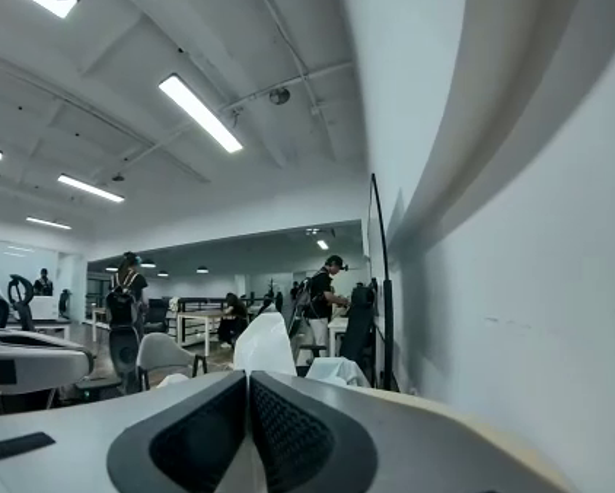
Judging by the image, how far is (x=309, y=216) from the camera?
3.450 meters

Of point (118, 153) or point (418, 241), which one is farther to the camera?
point (118, 153)

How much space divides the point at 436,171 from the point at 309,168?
3064 mm

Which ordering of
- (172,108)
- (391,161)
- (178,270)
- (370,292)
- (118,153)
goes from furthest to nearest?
(178,270) > (118,153) > (172,108) > (370,292) > (391,161)

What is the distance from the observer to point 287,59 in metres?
1.844

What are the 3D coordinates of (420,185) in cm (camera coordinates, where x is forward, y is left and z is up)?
(86.0, -45.5, 24.0)

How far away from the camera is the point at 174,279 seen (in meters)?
5.121

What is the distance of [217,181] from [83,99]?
2.638 metres

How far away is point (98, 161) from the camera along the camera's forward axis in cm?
278.6

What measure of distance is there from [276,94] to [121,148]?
2914mm

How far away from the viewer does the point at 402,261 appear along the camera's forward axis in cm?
212.9

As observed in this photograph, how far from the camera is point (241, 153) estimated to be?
341.7 centimetres

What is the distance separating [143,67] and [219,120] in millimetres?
1070

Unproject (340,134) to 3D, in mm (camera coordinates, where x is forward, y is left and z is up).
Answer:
(2887, -484, 1500)

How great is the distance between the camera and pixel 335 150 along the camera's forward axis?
3.249m

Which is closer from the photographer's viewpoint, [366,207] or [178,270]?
[366,207]

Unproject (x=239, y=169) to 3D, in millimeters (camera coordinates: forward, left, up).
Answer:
(3886, 1223, 1460)

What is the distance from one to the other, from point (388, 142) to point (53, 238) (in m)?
7.226

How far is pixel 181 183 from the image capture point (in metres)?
4.087

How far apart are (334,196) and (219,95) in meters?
2.127

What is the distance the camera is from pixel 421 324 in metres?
1.489

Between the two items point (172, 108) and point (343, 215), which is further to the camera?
point (343, 215)

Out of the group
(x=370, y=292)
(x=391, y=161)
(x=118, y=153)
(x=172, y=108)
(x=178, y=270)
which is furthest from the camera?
(x=178, y=270)
